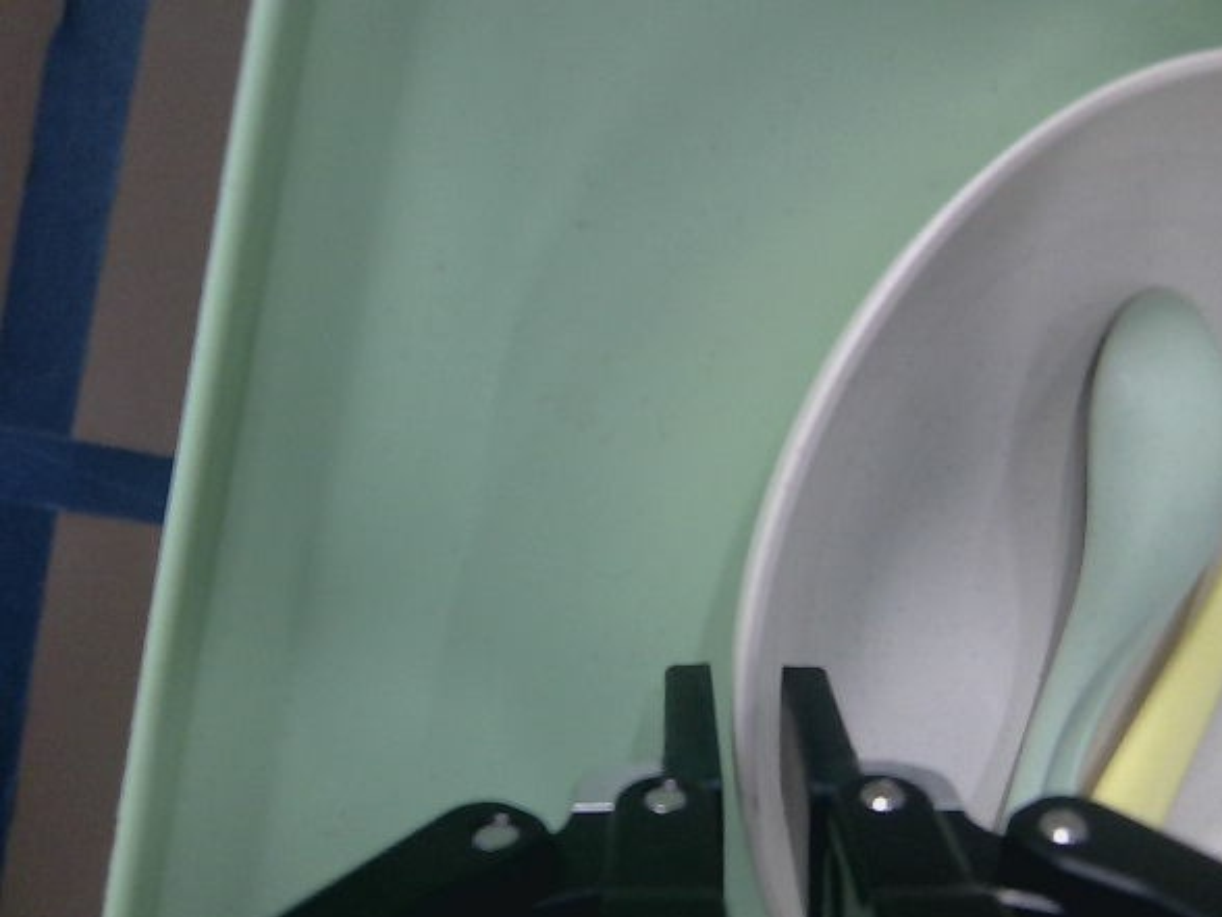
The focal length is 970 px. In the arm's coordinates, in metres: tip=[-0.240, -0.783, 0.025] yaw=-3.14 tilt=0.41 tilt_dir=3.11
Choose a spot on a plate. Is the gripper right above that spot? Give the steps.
Plate: at (911, 570)
Where the gripper would land: (752, 731)
Error right in the picture ~ 0.035 m
Error up in the picture ~ 0.021 m
Picture right, in the arm's axes = (cos(yaw), sin(yaw)) = (cos(-3.14), sin(-3.14)) = (-1.000, -0.002)
Picture up, in the arm's axes = (-sin(yaw), cos(yaw)) = (0.002, -1.000)
Move = error right * picture right + error up * picture up = 0.035 * (-1.000, -0.002) + 0.021 * (0.002, -1.000) = (-0.035, -0.021) m
Goal = tip + move = (-0.240, -0.783) + (-0.035, -0.021) = (-0.275, -0.804) m
Distance to move = sqrt((-0.035)**2 + (-0.021)**2) = 0.041 m
Lined up (within 0.02 m)? 0.041 >= 0.02, so no
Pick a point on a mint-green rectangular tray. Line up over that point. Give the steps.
Mint-green rectangular tray: at (547, 254)
Where the gripper would land: (752, 731)
Error right in the picture ~ -0.028 m
Error up in the picture ~ 0.077 m
Picture right, in the arm's axes = (cos(yaw), sin(yaw)) = (cos(-3.14), sin(-3.14)) = (-1.000, -0.002)
Picture up, in the arm's axes = (-sin(yaw), cos(yaw)) = (0.002, -1.000)
Move = error right * picture right + error up * picture up = -0.028 * (-1.000, -0.002) + 0.077 * (0.002, -1.000) = (0.028, -0.077) m
Goal = tip + move = (-0.240, -0.783) + (0.028, -0.077) = (-0.212, -0.860) m
Distance to move = sqrt(0.028**2 + (-0.077)**2) = 0.082 m
Lined up before moving (within 0.02 m)? 0.082 >= 0.02, so no
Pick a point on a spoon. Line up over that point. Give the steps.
Spoon: at (1160, 448)
Where the gripper would land: (752, 731)
Error right in the picture ~ 0.081 m
Error up in the picture ~ 0.041 m
Picture right, in the arm's axes = (cos(yaw), sin(yaw)) = (cos(-3.14), sin(-3.14)) = (-1.000, -0.002)
Picture up, in the arm's axes = (-sin(yaw), cos(yaw)) = (0.002, -1.000)
Move = error right * picture right + error up * picture up = 0.081 * (-1.000, -0.002) + 0.041 * (0.002, -1.000) = (-0.081, -0.041) m
Goal = tip + move = (-0.240, -0.783) + (-0.081, -0.041) = (-0.321, -0.824) m
Distance to move = sqrt((-0.081)**2 + (-0.041)**2) = 0.091 m
Lined up before moving (within 0.02 m)? 0.091 >= 0.02, so no
